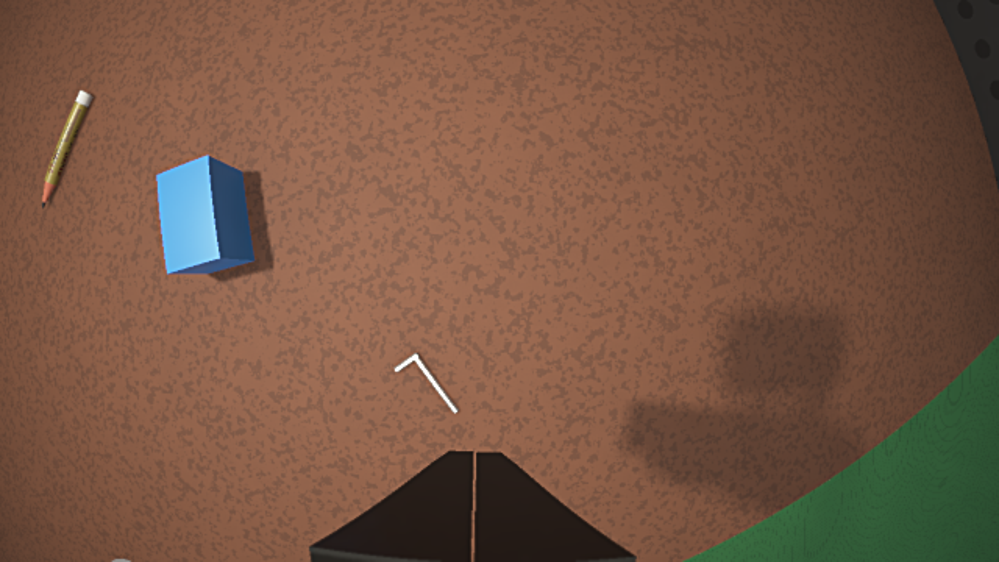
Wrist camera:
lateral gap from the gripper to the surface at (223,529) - 216 mm left
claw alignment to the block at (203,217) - 173 mm left, then 91 mm up
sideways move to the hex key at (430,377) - 33 mm left
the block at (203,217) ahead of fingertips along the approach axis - 133 mm
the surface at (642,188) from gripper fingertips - 253 mm
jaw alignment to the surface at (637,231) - 113 mm right, then 85 mm up
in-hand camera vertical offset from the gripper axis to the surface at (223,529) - 157 mm down
